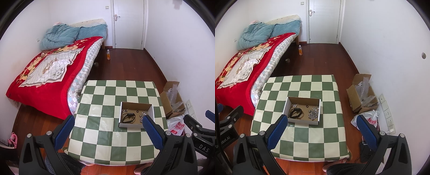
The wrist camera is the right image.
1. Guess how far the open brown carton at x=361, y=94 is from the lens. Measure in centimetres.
93.5 centimetres
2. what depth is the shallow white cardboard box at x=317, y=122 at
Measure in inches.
14.5 inches
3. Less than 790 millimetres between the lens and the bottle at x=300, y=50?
Nope
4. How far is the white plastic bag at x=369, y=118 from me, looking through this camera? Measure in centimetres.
66.7 centimetres
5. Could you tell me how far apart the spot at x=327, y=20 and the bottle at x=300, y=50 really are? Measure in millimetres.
1142 millimetres
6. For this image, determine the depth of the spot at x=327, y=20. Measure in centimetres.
157.5 centimetres
